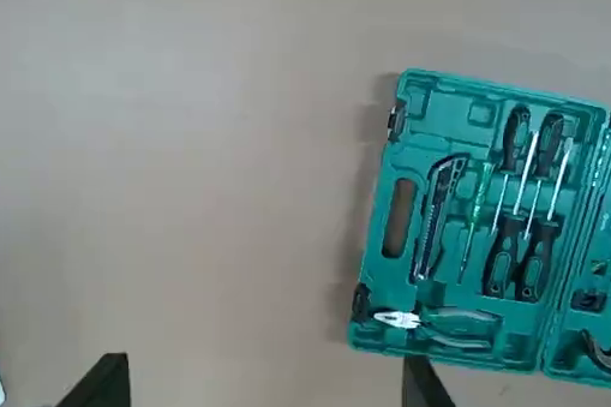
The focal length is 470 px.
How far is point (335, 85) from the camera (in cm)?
57.3
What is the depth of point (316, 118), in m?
0.58
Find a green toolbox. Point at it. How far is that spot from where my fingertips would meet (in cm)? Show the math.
Where the fingertips would meet: pixel (269, 363), depth ≈ 15.6 cm
Green toolbox: pixel (520, 252), depth ≈ 57.9 cm
Forward = object depth - fingertip depth = 57.9 - 15.6 = 42.3 cm
Right of the fingertips ≈ 29.1 cm
Down from the fingertips ≈ 0.0 cm
Total distance = √(forward² + right² + down²) = √(42.3² + 29.1² + 0.0²) = 51.3 cm
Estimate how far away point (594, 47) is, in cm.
56.5
